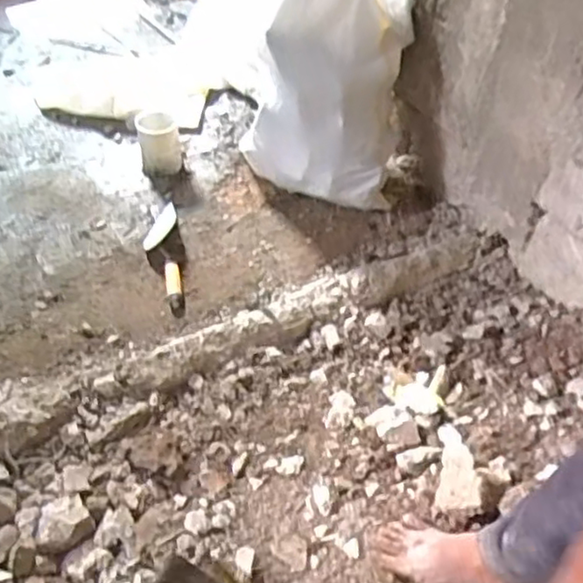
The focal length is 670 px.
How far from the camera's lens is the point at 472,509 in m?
0.902

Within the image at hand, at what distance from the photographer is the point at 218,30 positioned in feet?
5.287

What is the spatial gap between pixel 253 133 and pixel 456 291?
50.6cm

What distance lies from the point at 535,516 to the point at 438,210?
2.469 ft

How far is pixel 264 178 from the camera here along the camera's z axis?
1.394 m

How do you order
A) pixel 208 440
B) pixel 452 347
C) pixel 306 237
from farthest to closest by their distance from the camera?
pixel 306 237, pixel 452 347, pixel 208 440

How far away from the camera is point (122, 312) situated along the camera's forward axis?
3.837 ft

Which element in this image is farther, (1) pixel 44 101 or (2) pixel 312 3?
(1) pixel 44 101

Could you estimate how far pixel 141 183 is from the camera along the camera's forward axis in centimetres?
139.0

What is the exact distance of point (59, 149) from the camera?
1413 millimetres

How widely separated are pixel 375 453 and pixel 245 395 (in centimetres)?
23.1

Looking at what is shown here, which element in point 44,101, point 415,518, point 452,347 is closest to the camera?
point 415,518

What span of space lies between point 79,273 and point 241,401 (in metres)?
0.393

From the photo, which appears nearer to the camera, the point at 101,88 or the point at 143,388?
the point at 143,388

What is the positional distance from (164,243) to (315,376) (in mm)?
388

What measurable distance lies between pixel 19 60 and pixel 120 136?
0.380 m

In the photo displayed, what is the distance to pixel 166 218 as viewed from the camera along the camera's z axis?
1.311 m

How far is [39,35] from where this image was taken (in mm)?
1647

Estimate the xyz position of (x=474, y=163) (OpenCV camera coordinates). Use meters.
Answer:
(0.346, -0.243, 1.284)

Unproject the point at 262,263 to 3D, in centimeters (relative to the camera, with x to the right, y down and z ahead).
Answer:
(-5.7, -5.5, 128.5)

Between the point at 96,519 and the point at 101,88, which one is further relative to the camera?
the point at 101,88

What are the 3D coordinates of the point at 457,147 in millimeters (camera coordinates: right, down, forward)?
(320, -279, 1309)

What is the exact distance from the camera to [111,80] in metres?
1.558
